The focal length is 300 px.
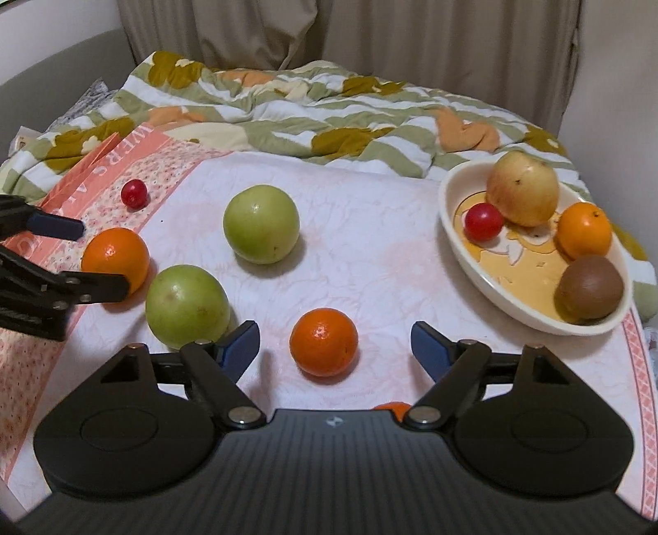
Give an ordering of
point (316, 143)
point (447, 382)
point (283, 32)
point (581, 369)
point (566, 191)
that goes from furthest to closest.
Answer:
point (283, 32) > point (316, 143) > point (566, 191) > point (581, 369) > point (447, 382)

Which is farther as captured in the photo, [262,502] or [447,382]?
[447,382]

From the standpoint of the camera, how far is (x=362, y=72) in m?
1.21

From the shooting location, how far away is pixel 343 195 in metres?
0.28

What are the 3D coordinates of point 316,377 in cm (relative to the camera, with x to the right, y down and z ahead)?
(-1.0, 7.1, 16.6)

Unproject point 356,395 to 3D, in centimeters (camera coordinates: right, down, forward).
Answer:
(1.3, 7.9, 15.9)

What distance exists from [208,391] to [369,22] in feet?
4.60

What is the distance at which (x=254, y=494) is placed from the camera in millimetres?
36

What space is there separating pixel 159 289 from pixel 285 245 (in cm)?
8.7

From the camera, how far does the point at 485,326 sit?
18.7 centimetres

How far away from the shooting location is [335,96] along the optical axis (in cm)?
96.0

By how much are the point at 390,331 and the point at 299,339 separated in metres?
0.06

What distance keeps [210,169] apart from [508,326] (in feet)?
1.04

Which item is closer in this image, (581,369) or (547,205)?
(581,369)

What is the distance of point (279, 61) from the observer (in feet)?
3.82

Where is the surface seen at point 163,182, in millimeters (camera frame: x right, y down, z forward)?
(-187, -78, 296)

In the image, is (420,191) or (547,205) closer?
(547,205)

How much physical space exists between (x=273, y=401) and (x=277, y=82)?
1.05 metres

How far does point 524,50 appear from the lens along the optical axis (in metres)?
0.90

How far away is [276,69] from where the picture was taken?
3.920 ft

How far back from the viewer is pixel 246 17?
3.210 feet

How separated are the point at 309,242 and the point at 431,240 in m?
0.10

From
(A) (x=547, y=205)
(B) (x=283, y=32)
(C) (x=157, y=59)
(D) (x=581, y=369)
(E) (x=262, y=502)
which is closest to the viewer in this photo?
(E) (x=262, y=502)
